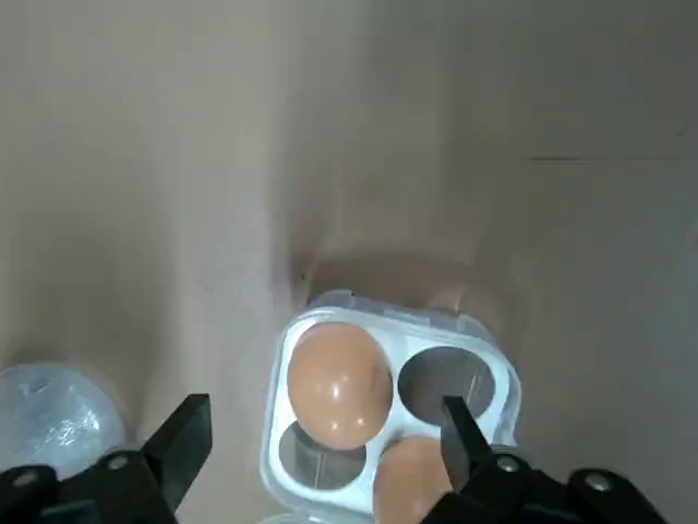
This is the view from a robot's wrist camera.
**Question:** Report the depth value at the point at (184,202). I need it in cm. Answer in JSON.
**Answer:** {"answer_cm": 20.8}

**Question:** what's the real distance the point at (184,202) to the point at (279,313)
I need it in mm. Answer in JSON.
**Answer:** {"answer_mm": 72}

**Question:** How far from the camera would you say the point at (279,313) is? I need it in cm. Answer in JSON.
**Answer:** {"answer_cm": 21.6}

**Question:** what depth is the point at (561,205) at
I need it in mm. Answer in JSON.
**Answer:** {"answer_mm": 188}

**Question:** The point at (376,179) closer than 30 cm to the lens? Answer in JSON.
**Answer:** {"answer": true}

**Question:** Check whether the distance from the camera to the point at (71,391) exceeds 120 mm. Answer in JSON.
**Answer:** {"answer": true}

